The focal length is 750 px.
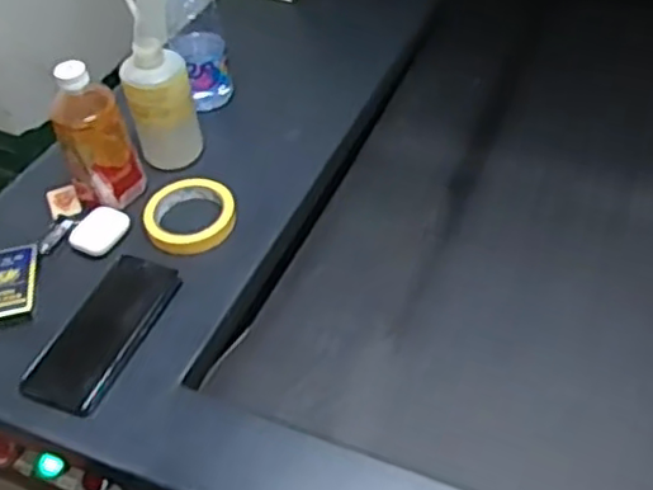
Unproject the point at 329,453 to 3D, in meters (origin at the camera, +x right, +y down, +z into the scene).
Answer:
(0.005, 0.191, 0.731)

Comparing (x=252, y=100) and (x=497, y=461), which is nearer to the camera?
(x=497, y=461)

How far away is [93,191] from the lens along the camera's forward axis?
0.909 meters

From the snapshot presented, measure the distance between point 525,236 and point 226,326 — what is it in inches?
14.52

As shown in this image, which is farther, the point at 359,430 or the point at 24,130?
the point at 24,130

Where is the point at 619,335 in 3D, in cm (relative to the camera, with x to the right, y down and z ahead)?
(31.8, 9.9, 79.7)

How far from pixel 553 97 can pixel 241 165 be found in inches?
17.81

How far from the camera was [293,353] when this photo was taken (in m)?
0.806

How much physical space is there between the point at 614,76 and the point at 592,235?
0.307 m

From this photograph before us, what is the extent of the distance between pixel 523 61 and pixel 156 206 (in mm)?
576

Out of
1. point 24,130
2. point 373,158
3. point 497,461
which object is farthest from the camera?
point 24,130

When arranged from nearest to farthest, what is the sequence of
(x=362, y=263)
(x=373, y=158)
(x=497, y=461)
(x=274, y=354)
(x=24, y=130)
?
(x=497, y=461), (x=274, y=354), (x=362, y=263), (x=373, y=158), (x=24, y=130)

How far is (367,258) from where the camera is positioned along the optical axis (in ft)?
2.941

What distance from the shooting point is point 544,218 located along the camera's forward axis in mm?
920

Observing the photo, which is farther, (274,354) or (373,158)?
(373,158)

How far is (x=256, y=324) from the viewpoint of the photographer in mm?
847

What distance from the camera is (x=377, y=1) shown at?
1205 millimetres

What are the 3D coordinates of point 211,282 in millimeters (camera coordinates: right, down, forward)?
(-121, 37, 839)

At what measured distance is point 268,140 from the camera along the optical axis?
99.7 centimetres

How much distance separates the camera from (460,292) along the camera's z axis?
0.856 metres

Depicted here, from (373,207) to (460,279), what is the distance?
153 millimetres

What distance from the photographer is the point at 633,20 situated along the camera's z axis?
3.784 feet

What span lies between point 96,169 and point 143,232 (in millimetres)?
86
